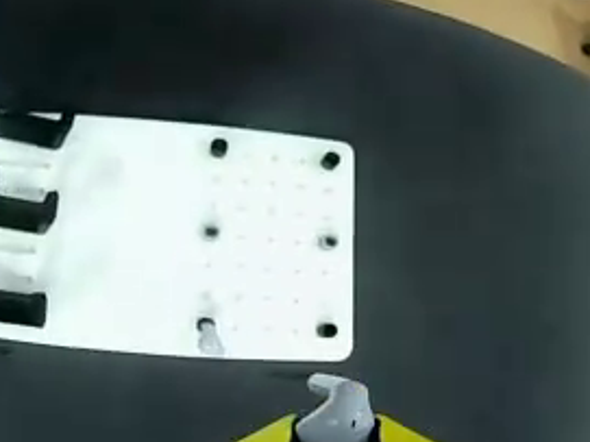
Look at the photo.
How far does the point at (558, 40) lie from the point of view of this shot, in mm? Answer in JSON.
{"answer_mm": 1572}
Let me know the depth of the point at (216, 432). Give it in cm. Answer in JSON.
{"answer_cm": 27.6}
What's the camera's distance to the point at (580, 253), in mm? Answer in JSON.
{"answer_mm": 383}
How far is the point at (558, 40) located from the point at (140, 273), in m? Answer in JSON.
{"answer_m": 1.905}
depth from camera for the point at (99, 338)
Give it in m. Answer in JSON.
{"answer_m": 0.270}
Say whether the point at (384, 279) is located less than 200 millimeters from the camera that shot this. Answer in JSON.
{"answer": false}
